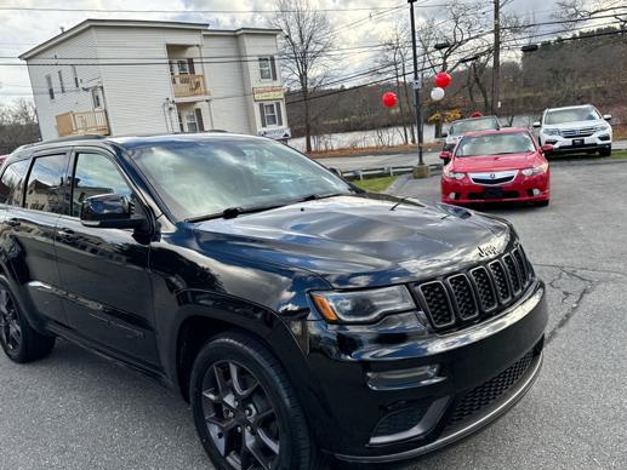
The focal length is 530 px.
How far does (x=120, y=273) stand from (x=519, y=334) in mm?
2190

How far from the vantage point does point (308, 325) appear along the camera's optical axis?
222 cm

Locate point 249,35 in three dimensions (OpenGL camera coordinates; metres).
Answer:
(-4.12, 12.75, -34.10)

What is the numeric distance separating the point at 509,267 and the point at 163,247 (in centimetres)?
180

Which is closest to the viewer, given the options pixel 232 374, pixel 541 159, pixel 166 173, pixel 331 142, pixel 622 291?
pixel 232 374

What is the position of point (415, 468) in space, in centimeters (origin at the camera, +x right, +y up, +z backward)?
(53, -121, -278)

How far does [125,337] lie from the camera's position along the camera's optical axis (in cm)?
321

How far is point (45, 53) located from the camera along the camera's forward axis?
3059cm

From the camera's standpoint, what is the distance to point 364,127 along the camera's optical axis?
49931 millimetres

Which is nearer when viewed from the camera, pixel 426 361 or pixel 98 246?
pixel 426 361

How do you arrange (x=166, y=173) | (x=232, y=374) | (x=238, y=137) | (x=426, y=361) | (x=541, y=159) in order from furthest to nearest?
(x=541, y=159), (x=238, y=137), (x=166, y=173), (x=232, y=374), (x=426, y=361)

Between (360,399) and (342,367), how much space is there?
150 millimetres

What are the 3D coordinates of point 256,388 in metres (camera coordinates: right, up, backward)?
(-0.27, -0.72, -2.51)

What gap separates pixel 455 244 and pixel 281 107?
3502cm

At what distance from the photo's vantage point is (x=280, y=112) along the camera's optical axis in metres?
36.3

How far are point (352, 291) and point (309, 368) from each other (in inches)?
14.5

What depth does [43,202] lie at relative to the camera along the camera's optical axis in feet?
12.8

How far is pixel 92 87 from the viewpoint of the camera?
27.5m

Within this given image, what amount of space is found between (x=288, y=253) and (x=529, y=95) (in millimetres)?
47808

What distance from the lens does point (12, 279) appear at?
4248mm

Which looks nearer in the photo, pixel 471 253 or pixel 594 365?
pixel 471 253

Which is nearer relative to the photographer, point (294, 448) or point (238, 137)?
point (294, 448)

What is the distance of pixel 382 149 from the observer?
3452 cm
